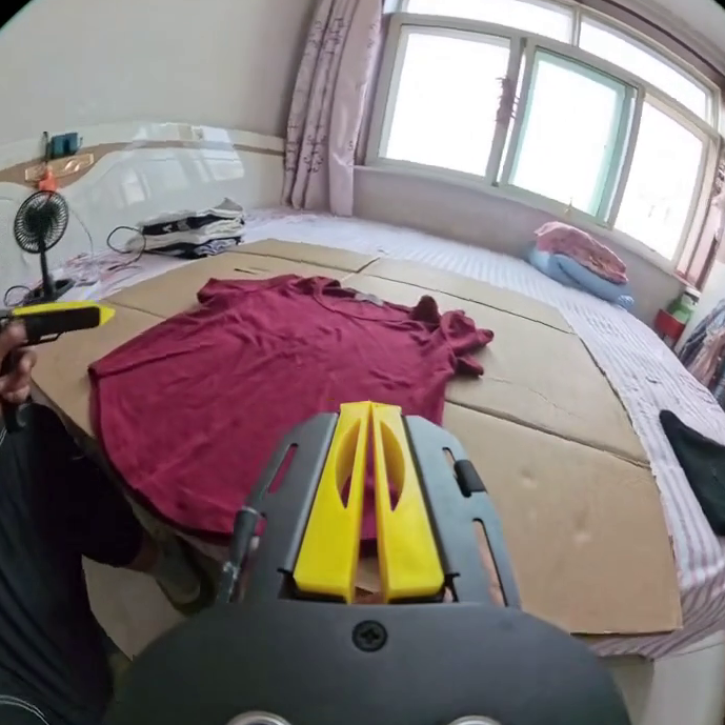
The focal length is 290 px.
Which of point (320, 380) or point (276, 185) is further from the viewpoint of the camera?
point (276, 185)

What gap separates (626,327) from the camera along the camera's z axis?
3.340 ft

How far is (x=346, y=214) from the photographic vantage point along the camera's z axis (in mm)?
2047

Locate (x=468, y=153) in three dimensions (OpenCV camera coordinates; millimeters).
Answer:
(795, -1646, 1903)

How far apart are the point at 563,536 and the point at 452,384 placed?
0.246 metres

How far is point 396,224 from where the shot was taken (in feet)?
6.659

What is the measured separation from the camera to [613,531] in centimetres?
21.4

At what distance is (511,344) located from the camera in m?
0.561

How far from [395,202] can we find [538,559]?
2262 millimetres

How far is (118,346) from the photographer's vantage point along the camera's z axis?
0.396 m

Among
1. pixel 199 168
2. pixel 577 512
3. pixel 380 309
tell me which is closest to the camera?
pixel 577 512

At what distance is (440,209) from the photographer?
1947mm

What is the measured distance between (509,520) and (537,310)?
0.764 meters

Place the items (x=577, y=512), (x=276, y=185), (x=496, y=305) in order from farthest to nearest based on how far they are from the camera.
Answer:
1. (x=276, y=185)
2. (x=496, y=305)
3. (x=577, y=512)

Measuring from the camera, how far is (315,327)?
1.594 feet

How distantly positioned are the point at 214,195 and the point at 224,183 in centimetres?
10.8

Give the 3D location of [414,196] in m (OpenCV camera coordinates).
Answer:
(0.362, -1.212, 1.957)

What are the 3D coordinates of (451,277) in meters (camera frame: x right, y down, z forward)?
(0.290, -0.284, 0.924)

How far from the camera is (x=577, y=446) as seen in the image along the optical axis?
32.5 cm

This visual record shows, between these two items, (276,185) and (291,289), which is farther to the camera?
(276,185)

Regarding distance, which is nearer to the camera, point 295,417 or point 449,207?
point 295,417

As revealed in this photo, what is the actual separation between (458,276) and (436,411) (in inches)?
29.04

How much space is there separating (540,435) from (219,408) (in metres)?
0.401
